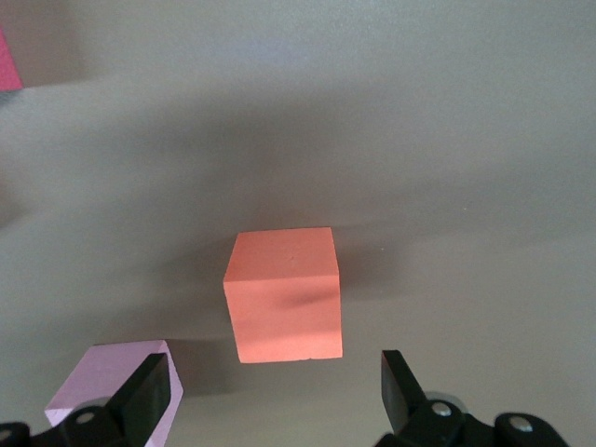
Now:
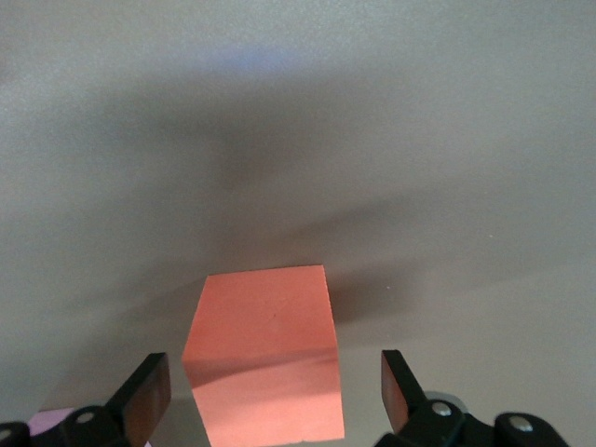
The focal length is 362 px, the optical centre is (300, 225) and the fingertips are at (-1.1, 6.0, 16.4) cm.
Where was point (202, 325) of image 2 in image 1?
[237, 263]
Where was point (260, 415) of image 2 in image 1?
[278, 334]
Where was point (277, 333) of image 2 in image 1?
[294, 267]
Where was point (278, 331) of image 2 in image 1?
[295, 266]
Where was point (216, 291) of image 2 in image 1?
[246, 242]
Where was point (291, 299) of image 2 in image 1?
[304, 248]
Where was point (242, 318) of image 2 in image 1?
[267, 259]
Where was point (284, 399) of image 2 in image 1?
[297, 320]
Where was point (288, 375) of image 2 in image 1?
[301, 297]
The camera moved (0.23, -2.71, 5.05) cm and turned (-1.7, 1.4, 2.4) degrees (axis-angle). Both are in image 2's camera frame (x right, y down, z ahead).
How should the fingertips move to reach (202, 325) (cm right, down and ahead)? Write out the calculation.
Same point in image 1: (237, 263)
Lens distortion: small
With the camera's turn undone = (237, 263) rotated by (1.7, -1.4, -2.4) degrees = (229, 255)
Disparity in y = 255 - 325 = -70 px
Pixels from centre = 255 - 225 = 30 px
Depth = (focal length * move down - pixels from centre * move ahead) / disparity = (362 * (-2.71) - 30 * 5.05) / (-70) = (-981.02 - 151.5) / (-70) = -1132.52 / (-70) = 16.2 cm
Right of the camera = (x - centre x) * depth / focal length = (202 - 300) * 16.2 / 362 = -4.4 cm
Down from the camera = (y - centre y) * depth / focal length = (325 - 225) * 16.2 / 362 = 4.5 cm
From the fingertips = (right, down, depth) - fingertips = (-4.4, 4.5, 16.2) - (-1.1, 6.0, 16.4) = (-3.3, -1.5, -0.2) cm
If I closed now, would that point be between the fingertips? maybe
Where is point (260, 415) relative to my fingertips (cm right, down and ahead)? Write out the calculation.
Same point in image 1: (278, 334)
Lens distortion: small
With the camera's turn undone = (278, 334) rotated by (1.7, -1.4, -2.4) degrees = (274, 324)
Disparity in y = 324 - 415 = -91 px
Pixels from centre = 324 - 225 = 99 px
Depth = (focal length * move down - pixels from centre * move ahead) / disparity = (362 * (-2.71) - 99 * 5.05) / (-91) = (-981.02 - 499.95) / (-91) = -1480.97 / (-91) = 16.3 cm
Right of the camera = (x - centre x) * depth / focal length = (260 - 300) * 16.3 / 362 = -1.8 cm
Down from the camera = (y - centre y) * depth / focal length = (415 - 225) * 16.3 / 362 = 8.6 cm
From the fingertips = (right, down, depth) - fingertips = (-1.8, 8.6, 16.3) - (-1.1, 6.0, 16.4) = (-0.7, 2.6, -0.1) cm
If I closed now, would that point be between the fingertips? no
